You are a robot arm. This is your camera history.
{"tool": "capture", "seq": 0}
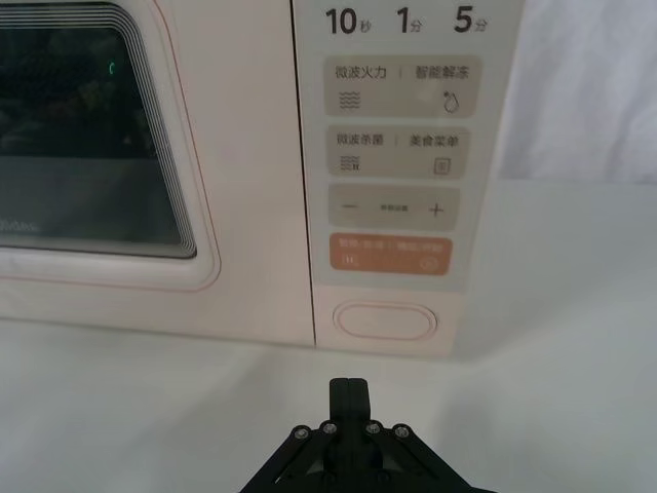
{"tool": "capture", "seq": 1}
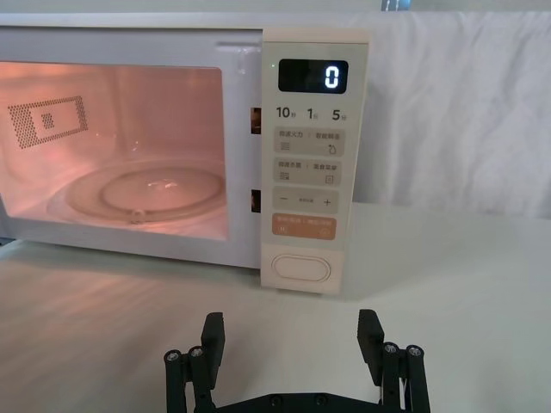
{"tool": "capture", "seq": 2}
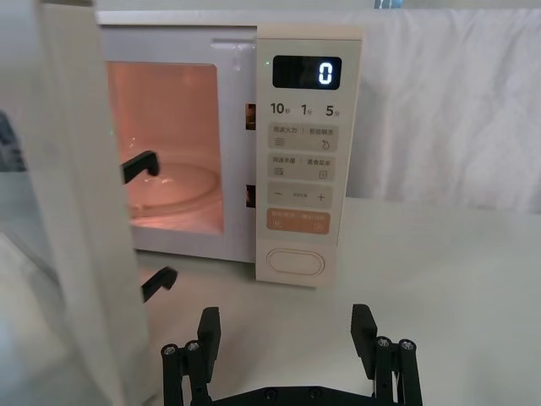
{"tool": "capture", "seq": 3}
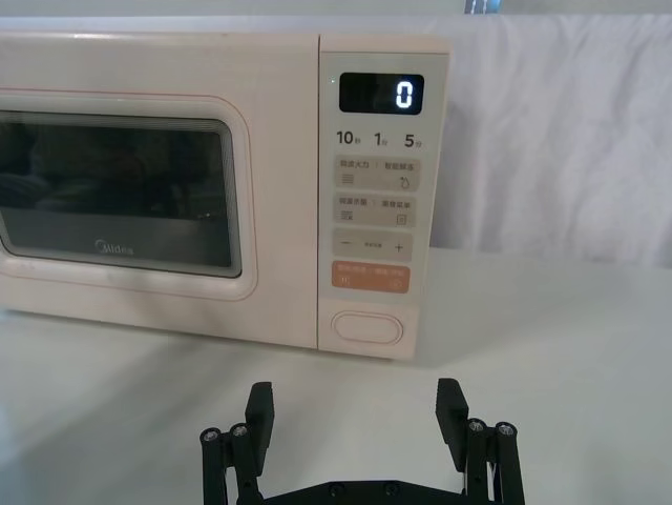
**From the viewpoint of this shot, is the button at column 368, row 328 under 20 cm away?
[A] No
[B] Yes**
A

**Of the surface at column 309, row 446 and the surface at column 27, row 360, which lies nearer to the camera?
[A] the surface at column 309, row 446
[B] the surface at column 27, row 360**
A

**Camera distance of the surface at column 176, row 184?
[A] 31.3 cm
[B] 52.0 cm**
A

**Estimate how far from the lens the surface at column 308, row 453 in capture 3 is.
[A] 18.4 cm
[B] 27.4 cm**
B

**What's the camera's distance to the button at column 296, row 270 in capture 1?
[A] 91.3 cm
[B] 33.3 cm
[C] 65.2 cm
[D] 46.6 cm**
B

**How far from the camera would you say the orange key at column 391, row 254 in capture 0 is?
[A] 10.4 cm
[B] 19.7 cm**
B

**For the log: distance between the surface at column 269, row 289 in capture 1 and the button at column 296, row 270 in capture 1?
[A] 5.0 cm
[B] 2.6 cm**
A

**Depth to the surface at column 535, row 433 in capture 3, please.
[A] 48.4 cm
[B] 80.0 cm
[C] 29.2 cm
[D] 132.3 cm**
C

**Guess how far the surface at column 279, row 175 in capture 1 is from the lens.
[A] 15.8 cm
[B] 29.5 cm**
B

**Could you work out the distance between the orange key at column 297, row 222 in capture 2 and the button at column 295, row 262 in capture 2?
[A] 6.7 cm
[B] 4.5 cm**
B

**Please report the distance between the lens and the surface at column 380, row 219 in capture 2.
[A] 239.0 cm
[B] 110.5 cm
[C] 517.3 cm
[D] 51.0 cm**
D

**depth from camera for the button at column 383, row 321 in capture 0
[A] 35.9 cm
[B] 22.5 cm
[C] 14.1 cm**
B

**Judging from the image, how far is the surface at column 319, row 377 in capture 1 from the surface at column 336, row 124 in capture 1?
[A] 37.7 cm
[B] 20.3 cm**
B

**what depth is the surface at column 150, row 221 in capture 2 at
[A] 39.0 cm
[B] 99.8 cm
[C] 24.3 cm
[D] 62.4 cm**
A

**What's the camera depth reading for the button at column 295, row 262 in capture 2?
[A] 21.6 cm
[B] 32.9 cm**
B

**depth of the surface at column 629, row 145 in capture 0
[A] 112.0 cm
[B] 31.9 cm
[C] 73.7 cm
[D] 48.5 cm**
D

